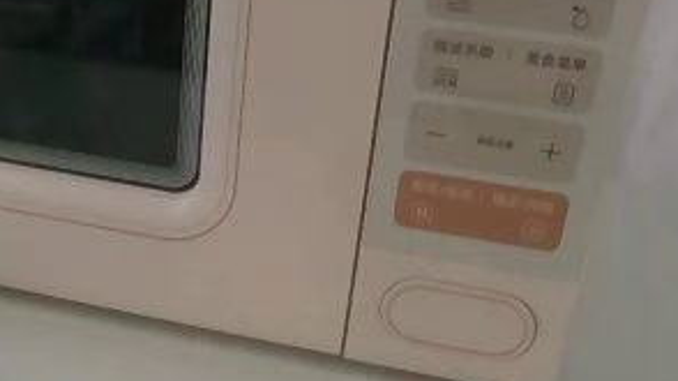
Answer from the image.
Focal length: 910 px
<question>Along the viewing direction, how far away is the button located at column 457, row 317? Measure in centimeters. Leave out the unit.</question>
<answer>34.0</answer>
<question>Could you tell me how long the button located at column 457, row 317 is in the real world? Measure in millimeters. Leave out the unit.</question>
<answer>55</answer>
